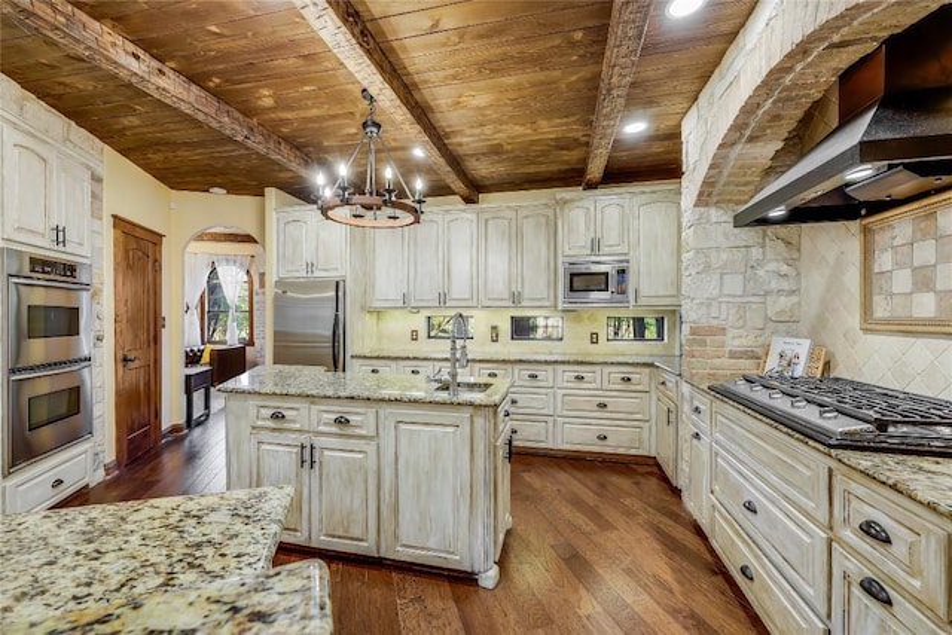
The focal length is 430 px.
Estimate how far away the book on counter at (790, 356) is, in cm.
265.6
